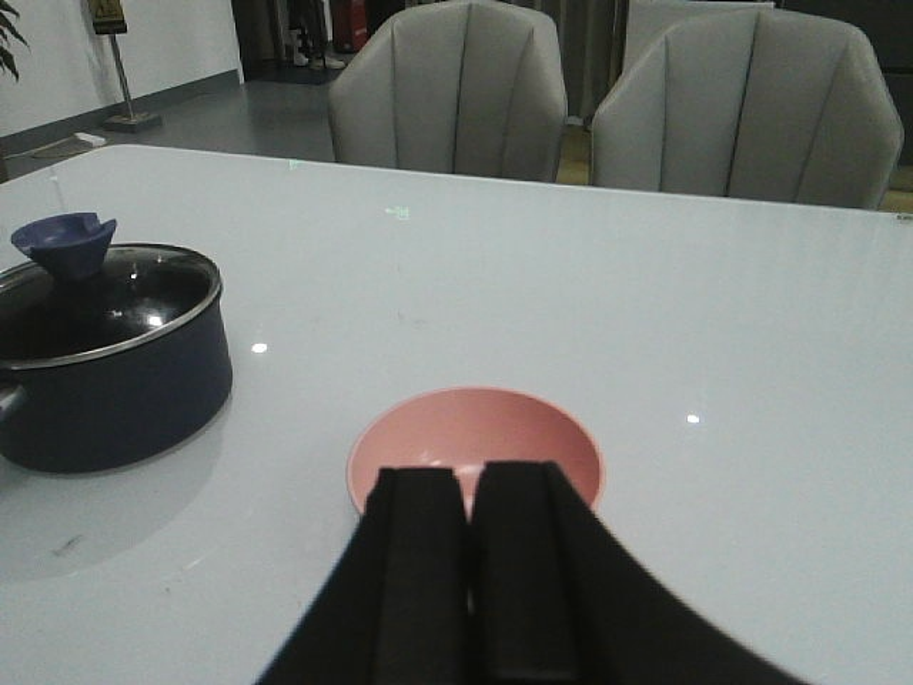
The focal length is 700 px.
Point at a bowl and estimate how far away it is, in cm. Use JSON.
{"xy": [458, 428], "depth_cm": 42.3}
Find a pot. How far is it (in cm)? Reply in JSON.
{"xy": [116, 364], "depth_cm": 40.8}
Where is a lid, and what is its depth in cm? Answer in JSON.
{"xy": [147, 288], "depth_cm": 47.8}
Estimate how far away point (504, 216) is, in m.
0.83
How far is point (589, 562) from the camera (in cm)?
8.5
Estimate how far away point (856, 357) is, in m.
0.56
